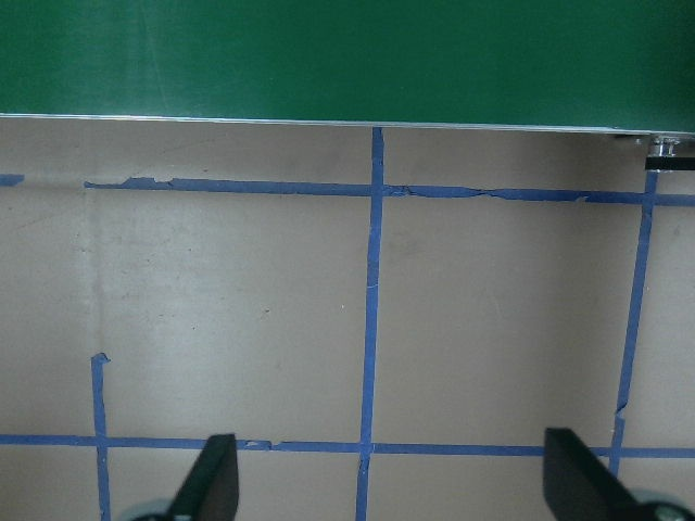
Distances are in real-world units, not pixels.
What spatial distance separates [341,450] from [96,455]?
0.231 m

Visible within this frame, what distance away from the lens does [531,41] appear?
35.2 centimetres

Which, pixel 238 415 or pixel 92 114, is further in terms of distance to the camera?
pixel 238 415

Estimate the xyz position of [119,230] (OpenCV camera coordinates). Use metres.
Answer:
(-0.202, -0.025, 0.437)

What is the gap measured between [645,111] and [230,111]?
29.6 cm

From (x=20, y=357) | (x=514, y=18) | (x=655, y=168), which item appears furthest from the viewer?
(x=20, y=357)

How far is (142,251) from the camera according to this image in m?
0.441

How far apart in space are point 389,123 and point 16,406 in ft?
1.386

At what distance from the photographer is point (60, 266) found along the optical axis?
44.2cm

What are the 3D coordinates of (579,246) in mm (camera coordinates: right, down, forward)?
(201, -11, 445)

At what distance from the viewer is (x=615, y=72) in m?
0.356

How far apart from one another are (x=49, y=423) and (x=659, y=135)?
22.40 inches

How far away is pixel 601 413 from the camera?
47.0cm

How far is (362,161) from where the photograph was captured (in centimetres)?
43.1

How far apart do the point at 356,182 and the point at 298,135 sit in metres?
0.064

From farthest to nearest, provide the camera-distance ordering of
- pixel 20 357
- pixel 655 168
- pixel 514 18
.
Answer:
pixel 20 357 → pixel 655 168 → pixel 514 18

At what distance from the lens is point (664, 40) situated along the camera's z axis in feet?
1.161

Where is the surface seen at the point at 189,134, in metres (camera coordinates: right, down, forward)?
(-0.138, -0.107, 0.425)

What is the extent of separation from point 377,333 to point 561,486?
0.324m

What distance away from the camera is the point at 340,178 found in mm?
433

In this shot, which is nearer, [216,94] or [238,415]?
[216,94]

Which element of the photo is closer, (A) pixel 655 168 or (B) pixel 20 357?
(A) pixel 655 168

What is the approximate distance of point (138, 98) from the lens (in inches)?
13.85
